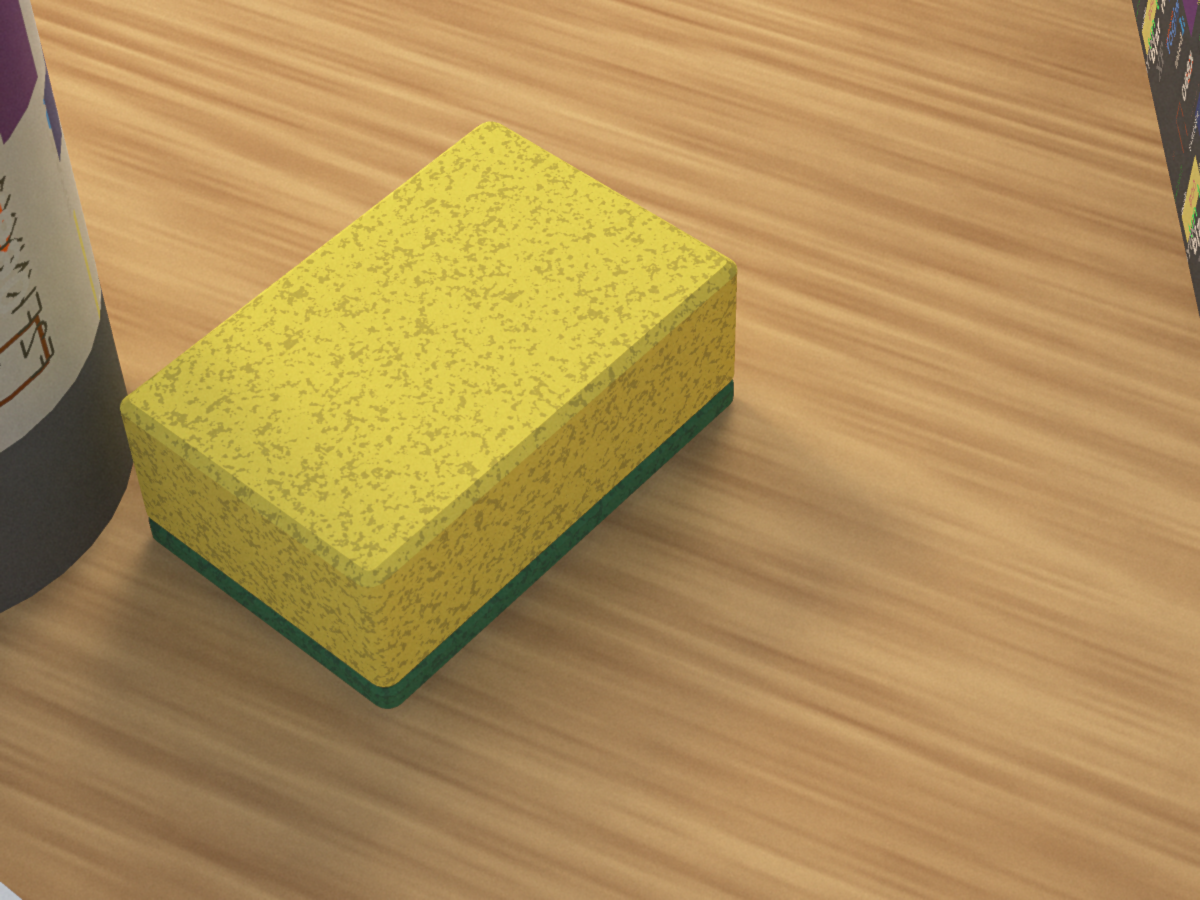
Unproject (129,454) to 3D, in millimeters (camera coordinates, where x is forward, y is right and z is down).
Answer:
(491, -92, 1)

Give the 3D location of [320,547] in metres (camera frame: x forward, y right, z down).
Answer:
(0.431, -0.048, 0.017)

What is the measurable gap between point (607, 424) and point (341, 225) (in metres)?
0.103

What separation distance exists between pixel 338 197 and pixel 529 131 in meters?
0.046

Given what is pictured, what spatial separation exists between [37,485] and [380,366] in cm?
6.6

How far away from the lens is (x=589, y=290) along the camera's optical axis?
1.534 ft

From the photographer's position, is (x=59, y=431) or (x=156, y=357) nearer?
(x=59, y=431)

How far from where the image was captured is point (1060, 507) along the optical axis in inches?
18.99

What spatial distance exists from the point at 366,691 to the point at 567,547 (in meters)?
0.049

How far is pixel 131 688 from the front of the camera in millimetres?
459

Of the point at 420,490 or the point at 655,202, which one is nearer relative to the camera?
the point at 420,490

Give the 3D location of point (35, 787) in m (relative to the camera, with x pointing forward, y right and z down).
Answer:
(0.446, -0.101, 0.060)

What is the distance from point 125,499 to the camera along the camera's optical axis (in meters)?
0.489

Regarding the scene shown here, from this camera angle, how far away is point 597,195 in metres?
0.484

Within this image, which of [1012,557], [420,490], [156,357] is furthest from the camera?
[156,357]

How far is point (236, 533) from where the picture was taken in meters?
0.450

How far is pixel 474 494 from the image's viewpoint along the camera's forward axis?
1.437 ft

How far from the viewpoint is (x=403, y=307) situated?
1.528 ft

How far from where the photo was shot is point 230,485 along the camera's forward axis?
1.445 feet

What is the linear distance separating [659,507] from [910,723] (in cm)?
6.8

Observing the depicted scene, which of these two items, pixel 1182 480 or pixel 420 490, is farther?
pixel 1182 480

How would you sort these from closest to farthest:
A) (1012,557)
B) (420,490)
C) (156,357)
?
(420,490)
(1012,557)
(156,357)

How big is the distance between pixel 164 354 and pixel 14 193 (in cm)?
10.0
